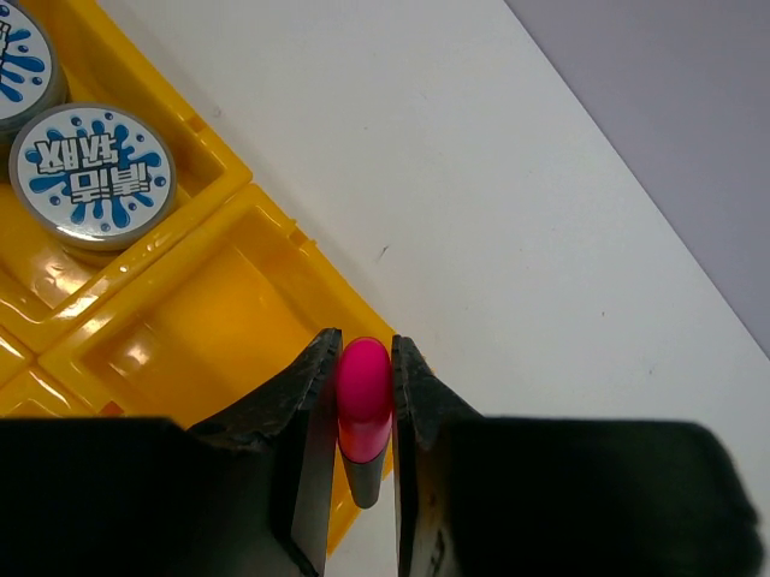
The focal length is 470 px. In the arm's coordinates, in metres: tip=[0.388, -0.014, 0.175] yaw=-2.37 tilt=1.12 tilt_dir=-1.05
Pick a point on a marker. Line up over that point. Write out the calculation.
Marker: at (365, 387)
Where the gripper would land: (253, 359)
Gap right in the picture ≈ -0.015 m (measured in the arm's xy plane; from this camera angle, the point appears right of the landing spot)
Gap up in the picture ≈ -0.012 m
Picture right, in the arm's axes = (cos(yaw), sin(yaw)) = (cos(-2.37), sin(-2.37)) = (-0.717, -0.697)
Picture up, in the arm's axes = (-sin(yaw), cos(yaw)) = (0.697, -0.717)
Move = gap right × picture right + gap up × picture up = -0.015 × (-0.717, -0.697) + (-0.012) × (0.697, -0.717) = (0.002, 0.019) m
Goal = tip + move = (0.388, -0.014) + (0.002, 0.019) = (0.390, 0.005) m
Distance to move = √(0.002² + 0.019²) = 0.019 m
Lined up already (within 0.02 m)? 0.019 < 0.02, so yes
